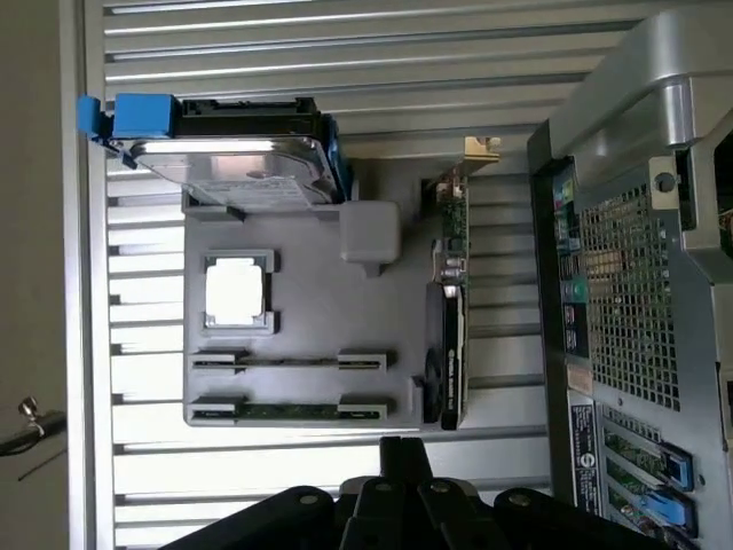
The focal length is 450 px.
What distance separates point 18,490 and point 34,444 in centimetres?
101.0

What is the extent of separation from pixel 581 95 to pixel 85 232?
379 mm

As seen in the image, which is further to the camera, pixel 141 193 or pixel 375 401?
pixel 141 193

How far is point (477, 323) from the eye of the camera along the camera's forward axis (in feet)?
1.16

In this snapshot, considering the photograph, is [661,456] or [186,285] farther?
[186,285]

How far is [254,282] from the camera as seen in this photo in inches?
13.37

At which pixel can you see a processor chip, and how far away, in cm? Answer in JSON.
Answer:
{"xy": [236, 290], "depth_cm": 33.9}

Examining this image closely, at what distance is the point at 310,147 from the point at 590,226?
0.19 metres

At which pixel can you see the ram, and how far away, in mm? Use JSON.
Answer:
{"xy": [288, 362], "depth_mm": 341}

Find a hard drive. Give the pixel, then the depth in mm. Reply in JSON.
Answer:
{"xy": [234, 173], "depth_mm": 245}

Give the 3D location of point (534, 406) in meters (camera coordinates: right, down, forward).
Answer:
(0.131, 0.098, 0.348)

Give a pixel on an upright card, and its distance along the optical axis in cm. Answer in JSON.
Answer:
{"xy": [449, 331], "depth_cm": 27.4}

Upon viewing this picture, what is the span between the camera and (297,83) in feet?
1.22

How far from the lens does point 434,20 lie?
369 millimetres

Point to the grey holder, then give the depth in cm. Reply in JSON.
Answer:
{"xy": [309, 315], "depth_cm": 35.0}

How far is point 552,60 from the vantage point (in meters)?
0.36

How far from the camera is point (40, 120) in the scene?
1.26 metres

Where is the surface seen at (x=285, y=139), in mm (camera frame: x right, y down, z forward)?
(-37, -65, 209)

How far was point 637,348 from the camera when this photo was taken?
240 mm

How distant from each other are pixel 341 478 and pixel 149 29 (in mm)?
403

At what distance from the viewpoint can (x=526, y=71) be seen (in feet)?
1.19

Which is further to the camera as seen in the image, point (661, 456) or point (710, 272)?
point (661, 456)
